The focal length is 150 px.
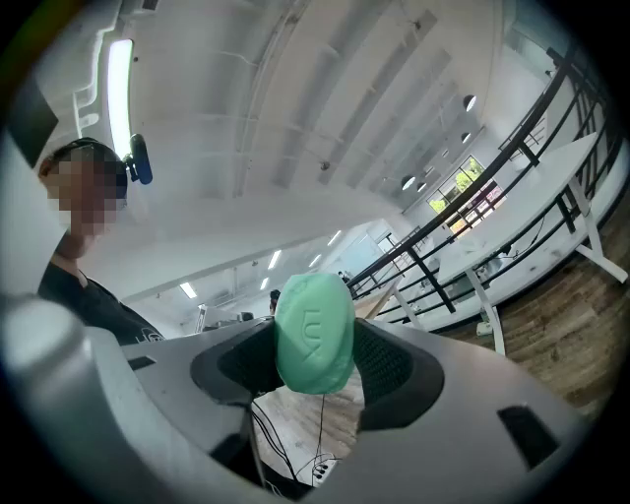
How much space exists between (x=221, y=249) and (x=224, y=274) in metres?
3.428

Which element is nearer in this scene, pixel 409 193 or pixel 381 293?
pixel 381 293

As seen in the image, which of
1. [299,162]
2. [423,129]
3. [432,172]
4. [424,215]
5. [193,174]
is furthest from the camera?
[424,215]

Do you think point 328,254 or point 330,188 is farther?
point 328,254

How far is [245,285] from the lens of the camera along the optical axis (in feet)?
21.372

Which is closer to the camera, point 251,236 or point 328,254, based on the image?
point 251,236

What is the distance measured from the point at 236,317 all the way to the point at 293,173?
343.7cm

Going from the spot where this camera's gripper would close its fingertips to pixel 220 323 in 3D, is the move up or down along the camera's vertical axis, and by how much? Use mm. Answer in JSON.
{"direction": "down", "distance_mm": 67}

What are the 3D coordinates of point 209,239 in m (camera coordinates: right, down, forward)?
(-1.670, -0.167, 2.070)

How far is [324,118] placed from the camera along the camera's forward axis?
2521 millimetres

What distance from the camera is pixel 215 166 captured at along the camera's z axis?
1956 millimetres

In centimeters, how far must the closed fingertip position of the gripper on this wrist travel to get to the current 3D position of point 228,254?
243.1

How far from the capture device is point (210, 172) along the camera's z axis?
6.521 feet

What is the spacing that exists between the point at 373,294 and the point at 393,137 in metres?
4.771

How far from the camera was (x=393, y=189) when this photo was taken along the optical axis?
6.513 metres

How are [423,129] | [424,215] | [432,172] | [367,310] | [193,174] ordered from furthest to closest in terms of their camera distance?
[424,215], [432,172], [423,129], [193,174], [367,310]

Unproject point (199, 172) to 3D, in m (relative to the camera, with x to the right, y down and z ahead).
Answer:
(-1.840, -1.235, 1.868)

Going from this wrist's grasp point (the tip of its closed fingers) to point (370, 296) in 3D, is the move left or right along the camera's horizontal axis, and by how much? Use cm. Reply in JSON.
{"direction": "right", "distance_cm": 66.8}

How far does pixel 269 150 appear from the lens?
2434 millimetres

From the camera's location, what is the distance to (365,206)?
5.351 metres

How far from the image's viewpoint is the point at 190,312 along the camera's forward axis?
17.314ft

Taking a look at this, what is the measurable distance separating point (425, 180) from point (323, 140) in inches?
222.85

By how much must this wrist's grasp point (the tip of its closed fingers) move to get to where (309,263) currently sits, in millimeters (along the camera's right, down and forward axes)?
(-260, 580, 7085)

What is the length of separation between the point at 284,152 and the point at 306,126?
662mm

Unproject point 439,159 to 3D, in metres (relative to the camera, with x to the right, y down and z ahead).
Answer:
(5.295, -3.849, 4.680)

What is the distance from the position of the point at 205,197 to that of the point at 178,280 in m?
1.497

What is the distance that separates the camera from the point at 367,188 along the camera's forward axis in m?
5.786
